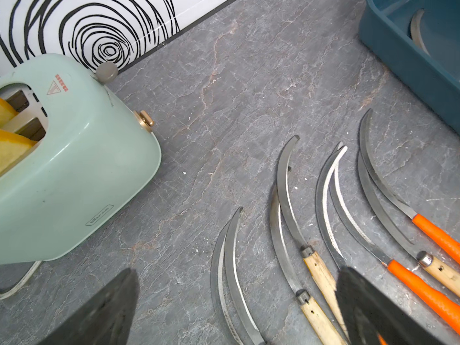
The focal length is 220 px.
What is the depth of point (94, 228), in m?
0.31
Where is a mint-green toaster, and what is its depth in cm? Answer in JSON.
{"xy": [93, 161], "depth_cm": 23.1}
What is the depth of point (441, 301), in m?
0.26
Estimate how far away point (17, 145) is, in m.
0.20
